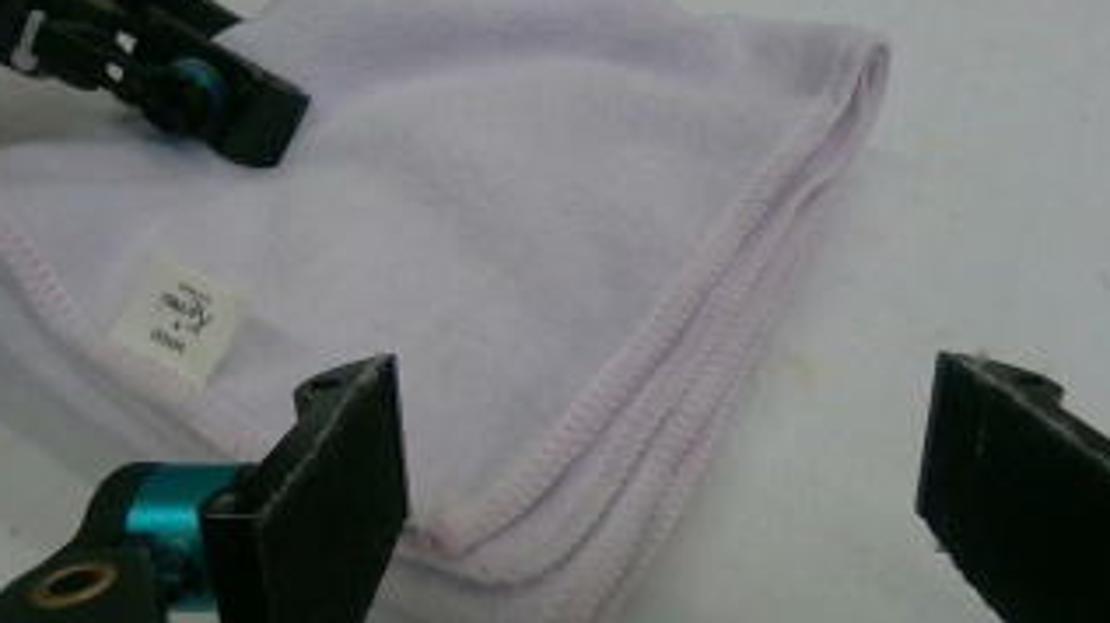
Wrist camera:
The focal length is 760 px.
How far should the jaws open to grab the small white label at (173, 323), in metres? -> Looks like 0.022 metres.
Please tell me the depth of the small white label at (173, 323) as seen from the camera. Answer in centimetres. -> Somewhere near 16.1 centimetres.
